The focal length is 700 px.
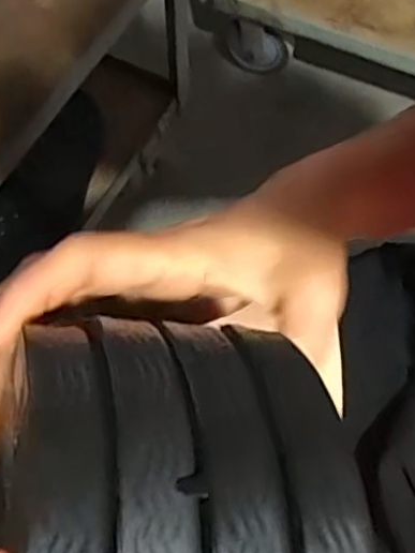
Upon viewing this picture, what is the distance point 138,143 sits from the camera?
86.7 centimetres

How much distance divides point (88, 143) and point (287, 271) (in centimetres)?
60.8

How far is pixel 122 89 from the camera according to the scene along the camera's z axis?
84.1 cm

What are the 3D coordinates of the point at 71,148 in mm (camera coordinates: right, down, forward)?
(-159, -151, 809)

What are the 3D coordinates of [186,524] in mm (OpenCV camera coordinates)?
(-4, 49, 146)

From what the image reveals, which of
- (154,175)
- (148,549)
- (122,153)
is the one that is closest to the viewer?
(148,549)

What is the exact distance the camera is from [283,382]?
20.3 centimetres

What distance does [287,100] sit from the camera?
1.018m

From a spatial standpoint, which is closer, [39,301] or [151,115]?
[39,301]

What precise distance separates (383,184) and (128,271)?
0.154 m

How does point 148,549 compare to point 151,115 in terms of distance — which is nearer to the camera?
point 148,549

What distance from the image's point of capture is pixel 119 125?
0.846m

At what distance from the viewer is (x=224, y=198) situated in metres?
1.017

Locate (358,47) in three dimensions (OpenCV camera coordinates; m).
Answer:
(0.213, -0.322, 0.945)

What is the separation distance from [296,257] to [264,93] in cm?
79.7

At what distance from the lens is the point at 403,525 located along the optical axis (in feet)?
1.374

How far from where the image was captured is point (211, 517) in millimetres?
148

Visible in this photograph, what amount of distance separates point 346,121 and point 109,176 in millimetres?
408

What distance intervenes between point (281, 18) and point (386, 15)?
153mm

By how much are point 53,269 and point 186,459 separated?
3.72 inches

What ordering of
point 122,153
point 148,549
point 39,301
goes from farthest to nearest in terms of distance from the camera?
point 122,153 → point 39,301 → point 148,549

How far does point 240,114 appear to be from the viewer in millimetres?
1004
